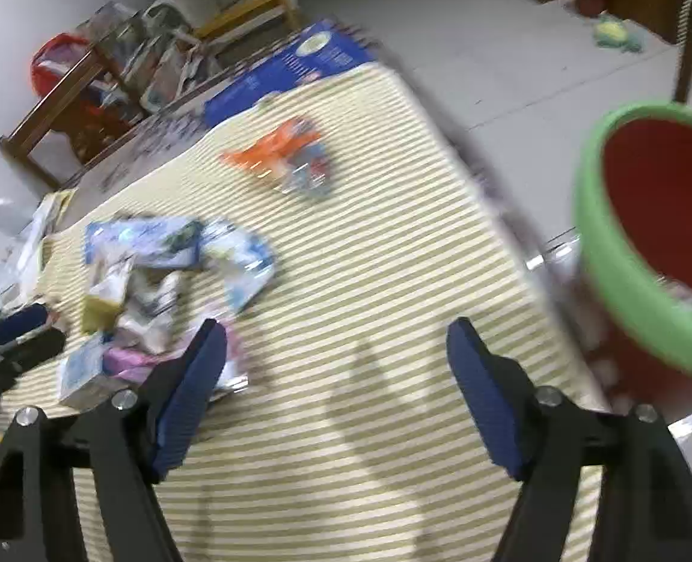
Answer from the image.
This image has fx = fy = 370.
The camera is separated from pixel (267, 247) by 12.5 inches.
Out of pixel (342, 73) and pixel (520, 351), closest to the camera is pixel (520, 351).
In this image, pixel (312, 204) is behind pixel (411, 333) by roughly 3.6 inches.
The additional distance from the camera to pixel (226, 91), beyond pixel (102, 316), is 9.7 inches.
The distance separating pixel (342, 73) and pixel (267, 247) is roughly 10.8 inches.
